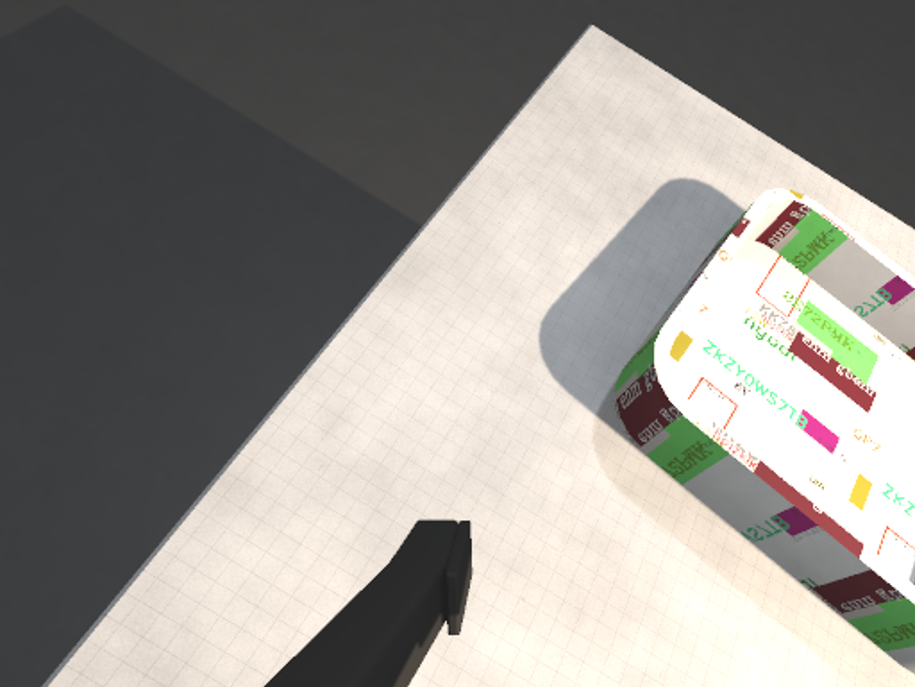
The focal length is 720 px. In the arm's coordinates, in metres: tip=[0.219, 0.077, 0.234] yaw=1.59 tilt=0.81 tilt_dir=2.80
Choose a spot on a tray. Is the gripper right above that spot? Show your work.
Tray: pixel (856, 437)
Where the gripper would land, going straight down: (502, 653)
Offset right in the picture ≈ 0.191 m
Offset up in the picture ≈ 0.113 m
Picture right, in the arm's axes = (cos(yaw), sin(yaw)) = (cos(1.59), sin(1.59)) = (-0.019, 1.000)
Picture up, in the arm's axes = (-sin(yaw), cos(yaw)) = (-1.000, -0.019)
Move = offset right × picture right + offset up × picture up = 0.191 × (-0.019, 1.000) + 0.113 × (-1.000, -0.019) = (-0.117, 0.189) m
Target = tip + move = (0.219, 0.077) + (-0.117, 0.189) = (0.102, 0.266) m
Distance to move = √((-0.117)² + 0.189²) = 0.222 m
Lined up (within 0.02 m)? 0.222 ≥ 0.02, so no
